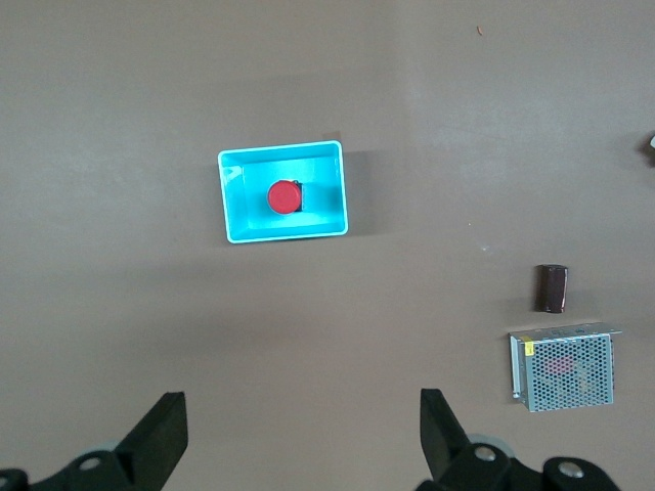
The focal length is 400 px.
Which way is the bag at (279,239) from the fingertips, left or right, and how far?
Not in view
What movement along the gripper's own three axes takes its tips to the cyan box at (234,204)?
Left by 0.111 meters, up by 0.090 meters, forward by 0.343 meters
